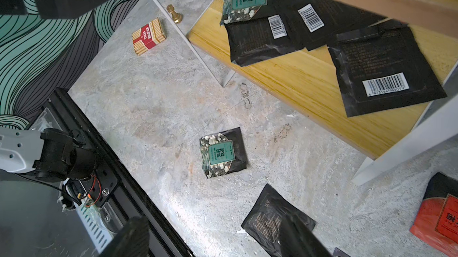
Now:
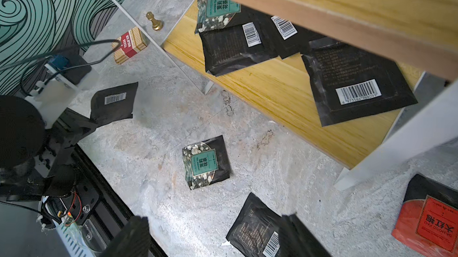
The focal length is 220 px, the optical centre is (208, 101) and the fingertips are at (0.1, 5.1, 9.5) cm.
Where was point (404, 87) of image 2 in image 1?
[433, 81]
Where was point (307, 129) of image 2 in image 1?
[332, 120]
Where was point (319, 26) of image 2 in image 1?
[375, 5]
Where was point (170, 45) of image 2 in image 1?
[195, 36]
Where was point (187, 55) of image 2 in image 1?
[212, 46]
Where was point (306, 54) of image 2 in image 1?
[333, 47]
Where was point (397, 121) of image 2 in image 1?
[425, 113]
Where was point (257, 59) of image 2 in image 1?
[282, 50]
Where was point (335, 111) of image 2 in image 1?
[361, 102]
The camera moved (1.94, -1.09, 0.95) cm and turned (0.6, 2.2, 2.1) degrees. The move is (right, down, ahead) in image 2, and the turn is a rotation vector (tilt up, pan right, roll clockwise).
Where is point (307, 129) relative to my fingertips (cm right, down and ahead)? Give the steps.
Match in image 1: (332, 120)
Lens distortion: small
Without the rotation = (332, 120) rotated by (-0.6, -2.2, -2.1) degrees = (322, 118)
Shift in x = 322 - 307 = 15 px
Pixels from centre = 322 - 208 = 114 px
Depth = (focal length * move right - pixels from centre * move ahead) / shift = (220 * 1.94 - 114 * 0.95) / 15 = (426.8 - 108.3) / 15 = 318.5 / 15 = 21.2 cm
Right of the camera = (x - centre x) * depth / focal length = (307 - 208) * 21.2 / 220 = 9.5 cm
Down from the camera = (y - centre y) * depth / focal length = (129 - 101) * 21.2 / 220 = 2.7 cm
From the fingertips = (right, down, depth) - fingertips = (9.5, 2.7, 21.2) - (0.1, 5.1, 9.5) = (9.4, -2.4, 11.7) cm
Is that point where the fingertips would close? no
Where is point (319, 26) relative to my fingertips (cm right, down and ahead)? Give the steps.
Match in image 1: (375, 5)
Lens distortion: small
Without the rotation = (375, 5) rotated by (-0.6, -2.2, -2.1) degrees = (358, 5)
Shift in x = 358 - 319 = 39 px
Pixels from centre = 358 - 208 = 150 px
Depth = (focal length * move right - pixels from centre * move ahead) / shift = (220 * 1.94 - 150 * 0.95) / 39 = (426.8 - 142.5) / 39 = 284.3 / 39 = 7.3 cm
Right of the camera ~ 3.7 cm
Down from the camera ~ -2.3 cm
From the fingertips = (right, down, depth) - fingertips = (3.7, -2.3, 7.3) - (0.1, 5.1, 9.5) = (3.6, -7.4, -2.2) cm
Is that point where the fingertips would close? no
